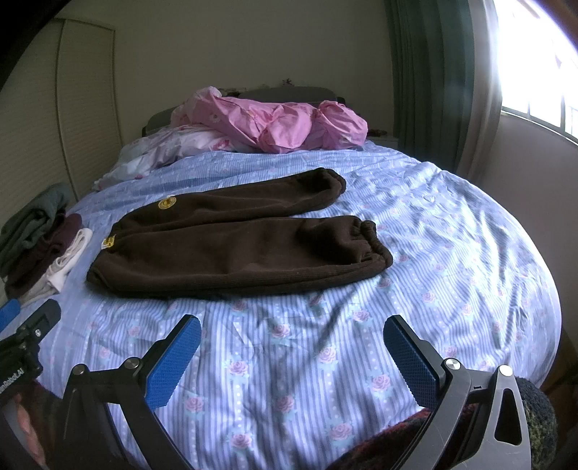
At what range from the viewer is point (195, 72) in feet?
4.917

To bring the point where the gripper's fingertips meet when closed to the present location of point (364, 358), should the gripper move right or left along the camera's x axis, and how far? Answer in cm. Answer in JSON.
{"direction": "right", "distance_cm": 8.0}

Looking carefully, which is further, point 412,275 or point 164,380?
point 412,275

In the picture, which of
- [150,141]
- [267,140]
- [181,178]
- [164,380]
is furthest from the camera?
[150,141]

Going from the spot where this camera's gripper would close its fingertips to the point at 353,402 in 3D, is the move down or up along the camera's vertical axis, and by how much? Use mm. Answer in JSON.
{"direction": "down", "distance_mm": 119}

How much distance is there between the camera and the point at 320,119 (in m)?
0.857

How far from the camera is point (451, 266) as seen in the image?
0.300 m

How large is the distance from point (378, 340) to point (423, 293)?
101mm

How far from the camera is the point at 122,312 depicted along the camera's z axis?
0.266 m

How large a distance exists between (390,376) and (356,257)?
17.4 cm

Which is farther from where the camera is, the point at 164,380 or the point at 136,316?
the point at 136,316

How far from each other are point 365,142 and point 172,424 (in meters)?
1.244

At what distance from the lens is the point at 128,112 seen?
5.100 ft

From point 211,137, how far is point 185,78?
154.9cm

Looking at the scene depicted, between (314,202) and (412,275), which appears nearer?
(412,275)

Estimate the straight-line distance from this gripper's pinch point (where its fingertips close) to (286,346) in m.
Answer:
0.136

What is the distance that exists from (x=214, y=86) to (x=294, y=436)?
7.807 feet

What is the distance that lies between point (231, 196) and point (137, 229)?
0.720ft

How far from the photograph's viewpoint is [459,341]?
20.8cm

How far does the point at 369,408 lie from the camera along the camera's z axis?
0.174 meters

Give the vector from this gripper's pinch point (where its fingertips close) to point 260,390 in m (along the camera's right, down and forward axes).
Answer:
(-0.033, 0.114, 0.075)

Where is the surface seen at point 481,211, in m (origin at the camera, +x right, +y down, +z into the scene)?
(0.486, -0.097, 0.412)

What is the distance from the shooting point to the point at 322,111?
85.6 cm

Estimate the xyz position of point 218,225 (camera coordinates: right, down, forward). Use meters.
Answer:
(-0.132, -0.043, 0.391)

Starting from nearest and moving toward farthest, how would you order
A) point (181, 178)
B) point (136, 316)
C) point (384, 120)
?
point (136, 316) → point (181, 178) → point (384, 120)

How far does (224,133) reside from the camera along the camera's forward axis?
2.648ft

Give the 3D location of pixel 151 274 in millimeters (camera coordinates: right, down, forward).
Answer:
(-225, 41, 311)
